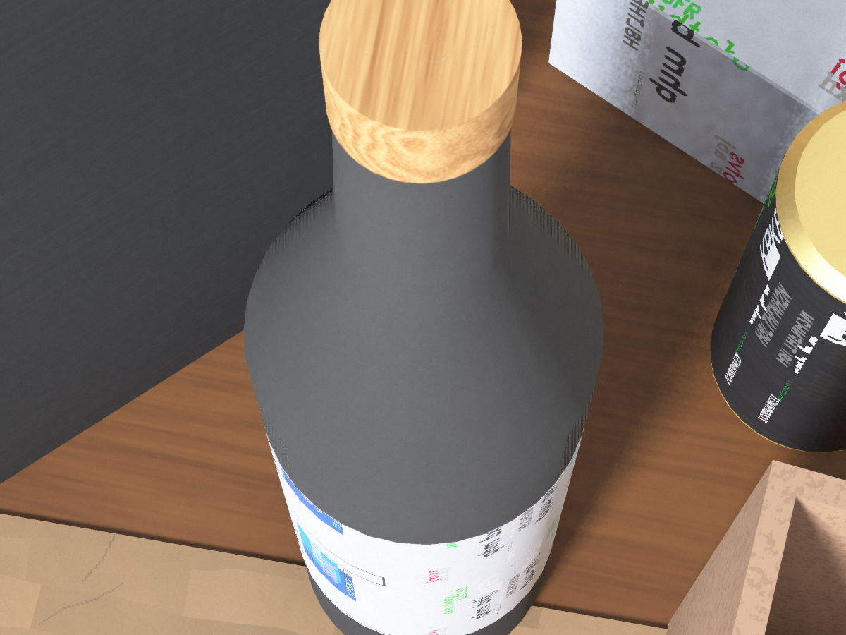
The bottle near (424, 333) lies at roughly three hundred seven millimetres from the camera.
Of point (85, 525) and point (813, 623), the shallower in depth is point (813, 623).
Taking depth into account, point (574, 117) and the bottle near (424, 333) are two hundred ninety-three millimetres apart.
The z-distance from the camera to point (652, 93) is five hundred sixty-three millimetres.
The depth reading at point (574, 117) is five hundred eighty-six millimetres.
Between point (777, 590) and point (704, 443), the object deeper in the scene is point (704, 443).
